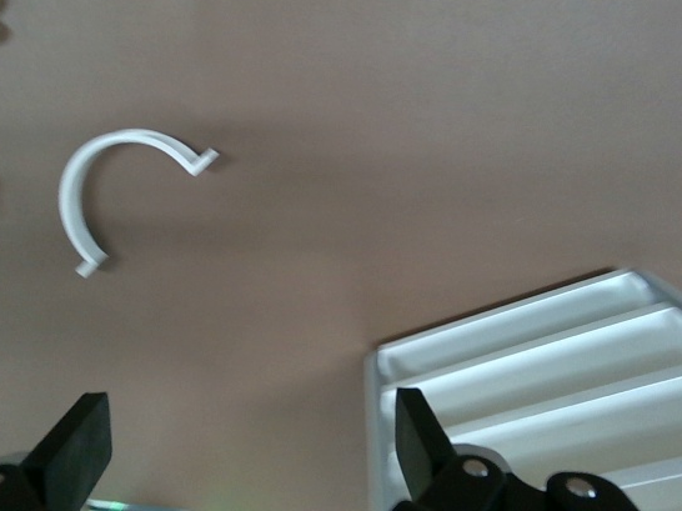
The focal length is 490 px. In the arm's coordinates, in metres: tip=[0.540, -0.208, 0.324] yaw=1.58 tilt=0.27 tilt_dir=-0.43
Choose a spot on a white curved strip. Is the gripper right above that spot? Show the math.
White curved strip: at (70, 195)
Where the gripper would land: (313, 171)
Gap right in the picture: about -0.245 m
Gap up in the picture: about -0.022 m
Picture right, in the arm's axes = (cos(yaw), sin(yaw)) = (cos(1.58), sin(1.58)) = (-0.009, 1.000)
Picture up, in the arm's axes = (-sin(yaw), cos(yaw)) = (-1.000, -0.009)
Move = gap right * picture right + gap up * picture up = -0.245 * (-0.009, 1.000) + (-0.022) * (-1.000, -0.009) = (0.024, -0.245) m
Target = tip + move = (0.540, -0.208) + (0.024, -0.245) = (0.564, -0.453) m
Length of the move = sqrt(0.024^2 + (-0.245)^2) = 0.246 m
Lined up (within 0.02 m)? 0.246 >= 0.02, so no
